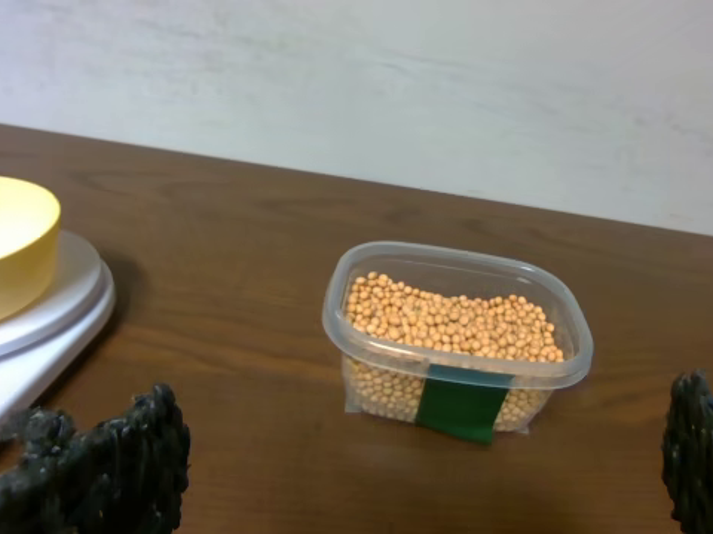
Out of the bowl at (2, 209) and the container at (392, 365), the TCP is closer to the container.
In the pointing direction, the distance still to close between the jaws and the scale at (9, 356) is 146 mm.
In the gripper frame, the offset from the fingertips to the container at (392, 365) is 13 mm left, 82 mm down and 135 mm forward.
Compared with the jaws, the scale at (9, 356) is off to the left.
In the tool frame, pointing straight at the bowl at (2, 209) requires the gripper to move down.
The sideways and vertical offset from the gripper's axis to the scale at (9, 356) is 227 mm left and 86 mm down.
